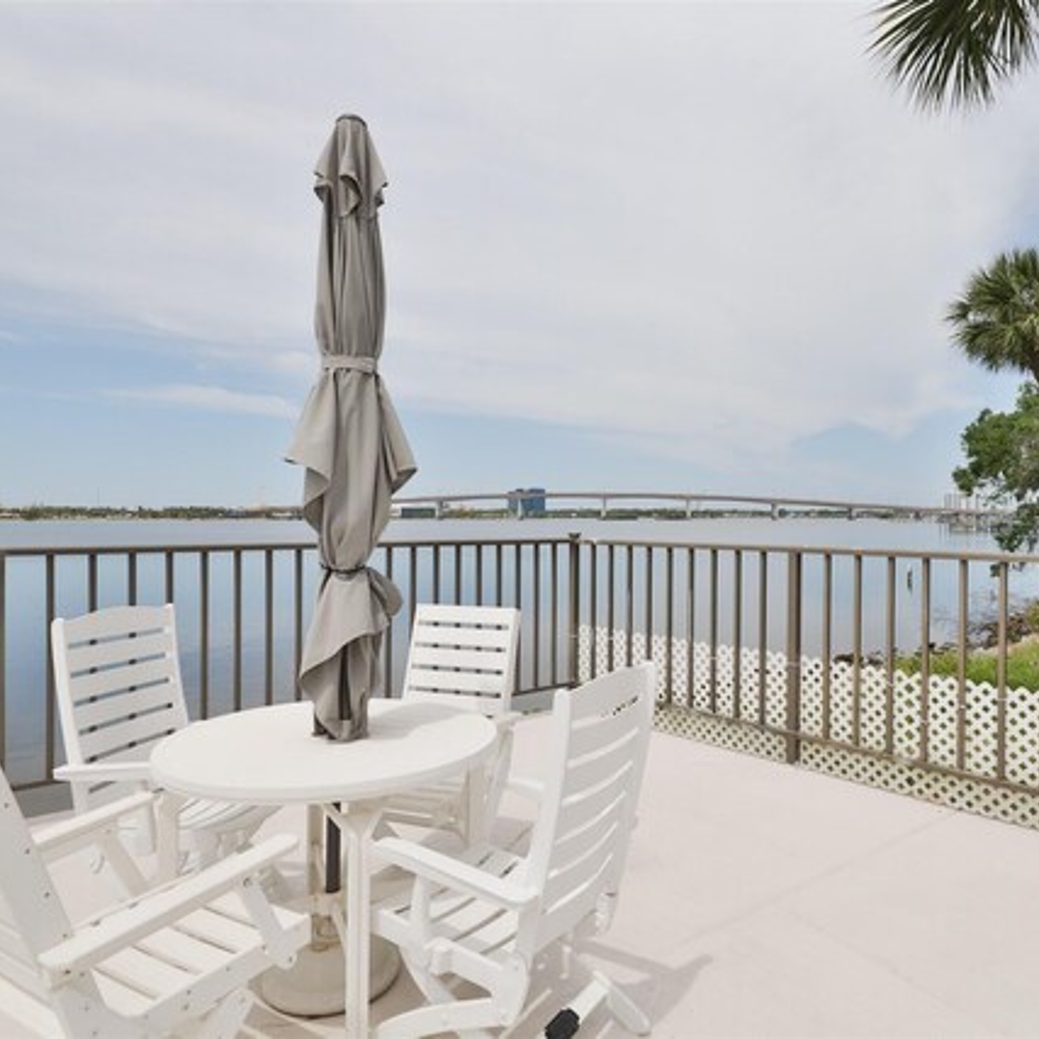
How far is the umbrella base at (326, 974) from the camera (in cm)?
196.0
